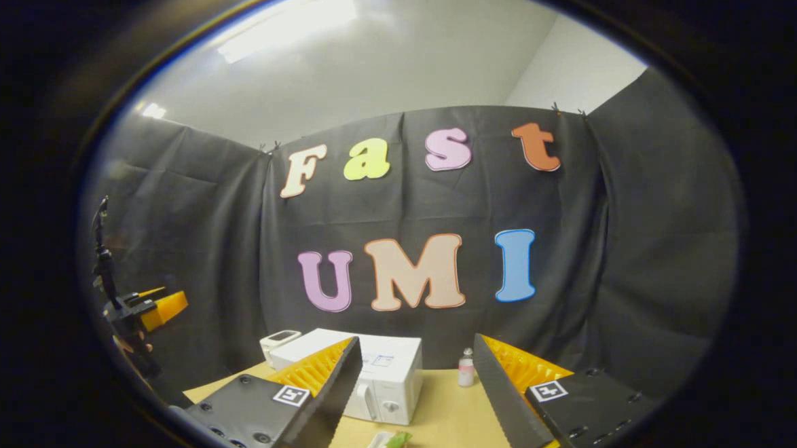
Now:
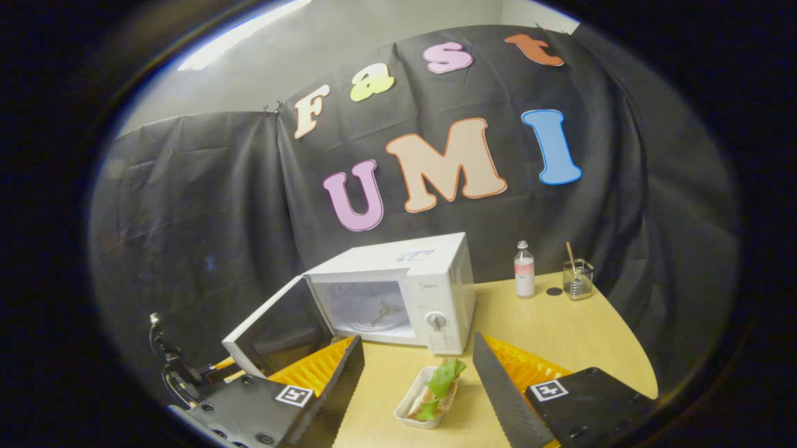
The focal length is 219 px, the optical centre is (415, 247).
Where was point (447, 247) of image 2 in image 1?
[405, 355]
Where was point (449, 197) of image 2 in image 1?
[413, 304]
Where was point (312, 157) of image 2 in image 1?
[292, 225]
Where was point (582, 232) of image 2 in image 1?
[524, 337]
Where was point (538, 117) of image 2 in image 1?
[510, 237]
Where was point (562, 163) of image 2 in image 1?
[519, 283]
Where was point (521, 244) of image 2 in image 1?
[467, 351]
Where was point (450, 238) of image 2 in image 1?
[408, 344]
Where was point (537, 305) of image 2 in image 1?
[473, 393]
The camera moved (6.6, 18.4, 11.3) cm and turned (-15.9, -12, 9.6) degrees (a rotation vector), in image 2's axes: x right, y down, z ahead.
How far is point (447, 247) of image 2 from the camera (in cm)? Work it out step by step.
In image 1: (405, 355)
Lens distortion: too large to triangulate
Depth by eye ≈ 52.9 cm
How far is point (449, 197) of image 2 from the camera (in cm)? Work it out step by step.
In image 1: (413, 304)
Lens distortion: too large to triangulate
Depth by eye ≈ 71.6 cm
